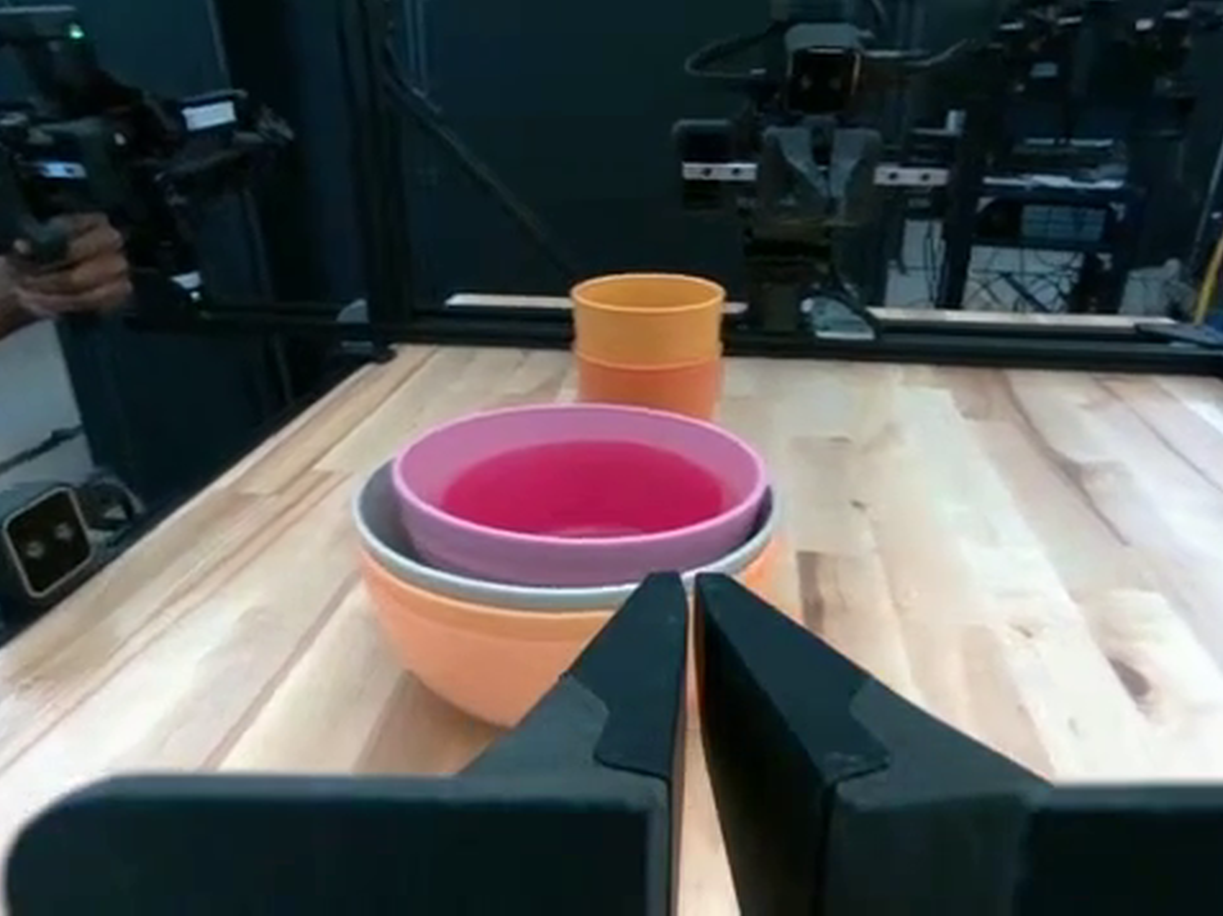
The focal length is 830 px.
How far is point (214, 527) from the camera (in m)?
0.478
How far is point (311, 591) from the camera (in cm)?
41.7
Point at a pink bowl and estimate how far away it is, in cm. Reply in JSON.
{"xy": [555, 493], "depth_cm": 40.4}
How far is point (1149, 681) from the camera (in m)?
0.348
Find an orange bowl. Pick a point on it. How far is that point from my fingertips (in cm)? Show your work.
Where the fingertips would meet: at (687, 602), depth ~ 10.9 cm
Orange bowl: at (680, 388), depth ~ 42.3 cm
Forward = object depth - fingertip depth = 42.3 - 10.9 = 31.4 cm
Right of the fingertips ~ 2.7 cm
Down from the fingertips ~ -5.5 cm
Distance = sqrt(forward**2 + right**2 + down**2) = sqrt(31.4**2 + 2.7**2 + (-5.5)**2) = 32.0 cm
